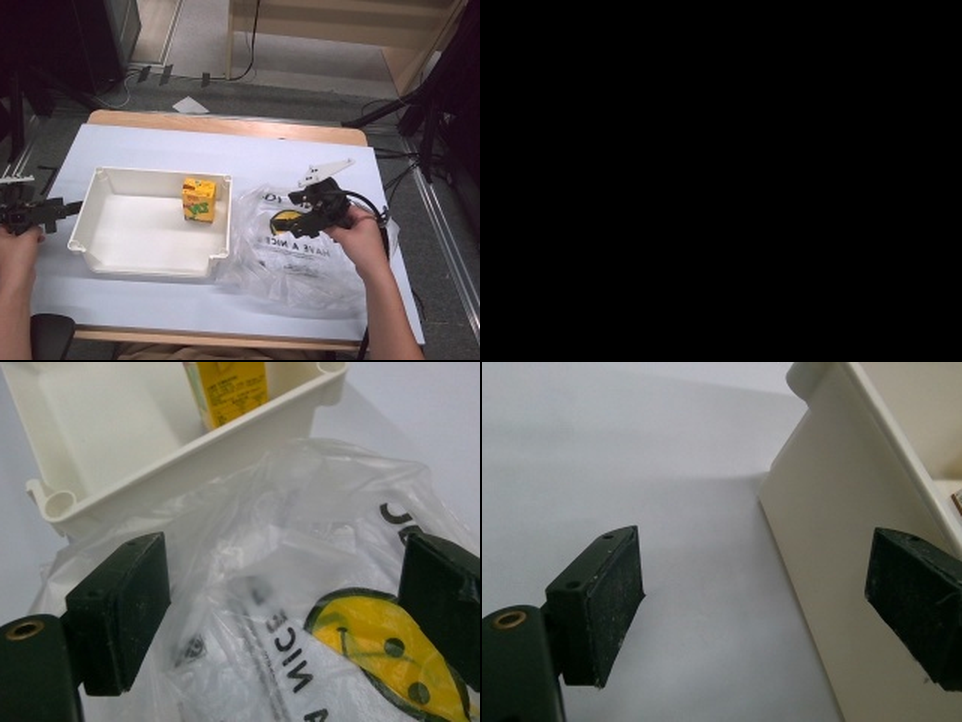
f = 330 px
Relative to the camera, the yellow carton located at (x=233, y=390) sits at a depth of 0.20 m.
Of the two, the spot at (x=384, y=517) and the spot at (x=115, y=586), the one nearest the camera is the spot at (x=115, y=586).
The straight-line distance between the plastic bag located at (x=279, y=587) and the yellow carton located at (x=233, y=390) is 0.13 m.
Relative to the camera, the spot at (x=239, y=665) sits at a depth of 0.20 m.
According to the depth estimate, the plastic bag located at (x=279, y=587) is 0.21 m from the camera.
